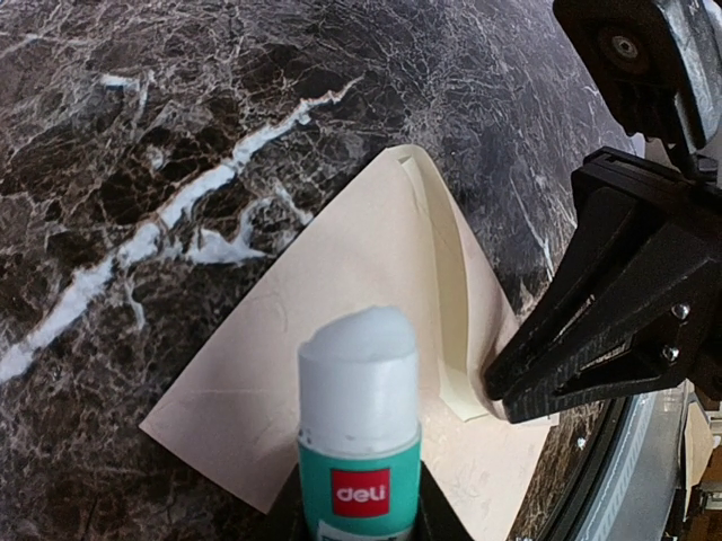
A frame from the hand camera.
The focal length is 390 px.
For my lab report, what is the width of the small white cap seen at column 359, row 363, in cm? 2.0
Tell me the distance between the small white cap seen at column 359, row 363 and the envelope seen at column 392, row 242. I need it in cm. 7.4
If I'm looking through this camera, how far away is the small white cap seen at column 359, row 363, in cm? 5.8
